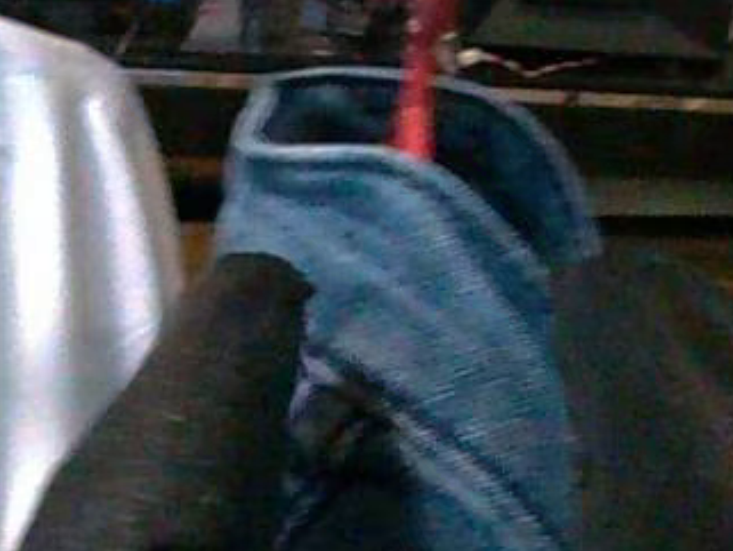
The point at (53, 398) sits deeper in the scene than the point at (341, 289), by 0.214m.
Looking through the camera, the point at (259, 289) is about 0.090m away.
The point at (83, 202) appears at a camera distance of 0.323m.
